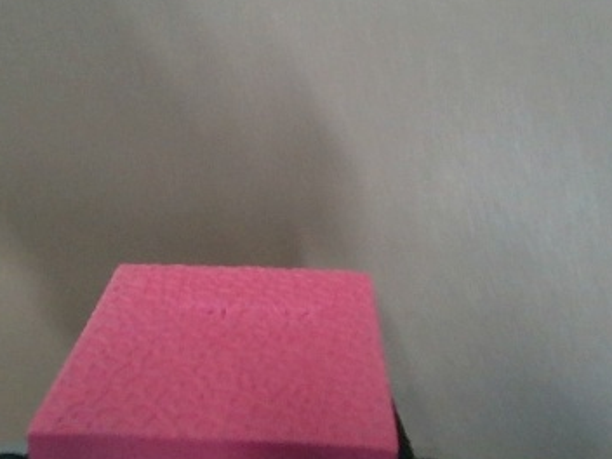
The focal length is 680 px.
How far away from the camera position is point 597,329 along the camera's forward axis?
20.5cm

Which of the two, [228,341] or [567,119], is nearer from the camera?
[228,341]

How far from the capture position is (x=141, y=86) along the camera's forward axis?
18.5cm

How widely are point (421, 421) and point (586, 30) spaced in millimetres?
125

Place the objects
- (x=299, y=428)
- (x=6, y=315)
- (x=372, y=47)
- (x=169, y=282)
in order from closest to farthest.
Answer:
(x=299, y=428) → (x=169, y=282) → (x=372, y=47) → (x=6, y=315)

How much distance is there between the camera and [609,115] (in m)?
0.185

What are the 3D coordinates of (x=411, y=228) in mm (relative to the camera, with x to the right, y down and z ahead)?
(30, -1, 196)

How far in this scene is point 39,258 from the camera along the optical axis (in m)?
0.202

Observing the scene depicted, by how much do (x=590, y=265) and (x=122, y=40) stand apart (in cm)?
14.8

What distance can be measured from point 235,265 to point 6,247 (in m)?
0.070

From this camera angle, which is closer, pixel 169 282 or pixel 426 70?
pixel 169 282

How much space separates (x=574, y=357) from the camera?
0.208 meters

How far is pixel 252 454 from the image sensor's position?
0.362 ft

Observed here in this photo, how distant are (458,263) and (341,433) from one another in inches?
3.85

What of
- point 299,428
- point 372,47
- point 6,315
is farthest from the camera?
point 6,315

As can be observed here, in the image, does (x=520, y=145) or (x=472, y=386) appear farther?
(x=472, y=386)

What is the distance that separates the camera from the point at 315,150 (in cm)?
19.0

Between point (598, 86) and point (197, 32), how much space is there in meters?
0.110

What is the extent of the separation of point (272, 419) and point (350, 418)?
0.043 ft

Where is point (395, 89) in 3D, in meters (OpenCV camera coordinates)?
(0.025, -0.039, 0.184)

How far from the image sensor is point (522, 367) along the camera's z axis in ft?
0.686

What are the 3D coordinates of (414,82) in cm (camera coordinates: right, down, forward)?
(3.0, -4.0, 18.3)

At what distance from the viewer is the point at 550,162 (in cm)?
18.9
